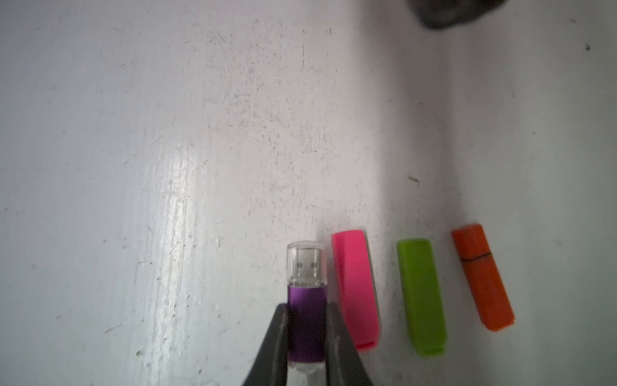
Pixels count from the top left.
<question>How wide is the pink drive at (352, 264) from the gripper's point of view, in mm?</question>
<answer>Roughly 19 millimetres.</answer>
<question>Can you tell me which is farther away, the pink drive at (352, 264) or the purple USB drive at (307, 275)?</question>
<answer>The pink drive.</answer>
